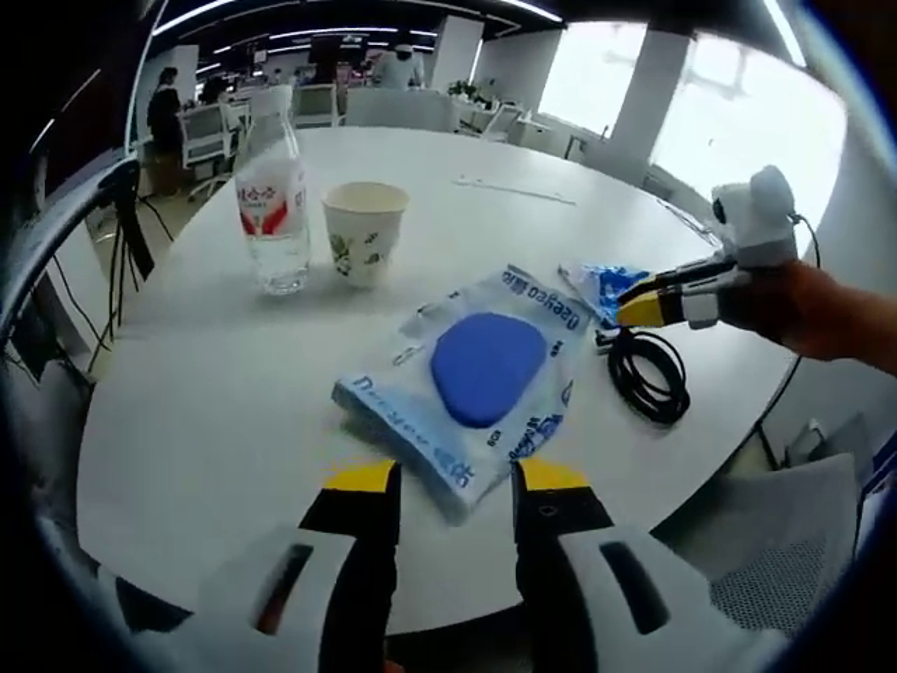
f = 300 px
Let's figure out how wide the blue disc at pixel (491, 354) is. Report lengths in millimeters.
72 millimeters

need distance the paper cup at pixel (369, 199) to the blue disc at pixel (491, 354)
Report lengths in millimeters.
168 millimeters

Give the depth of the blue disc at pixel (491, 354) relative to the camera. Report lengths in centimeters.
21.9 centimeters

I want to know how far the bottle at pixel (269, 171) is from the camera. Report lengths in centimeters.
14.8 centimeters

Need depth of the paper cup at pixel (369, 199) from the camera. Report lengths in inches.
9.2 inches

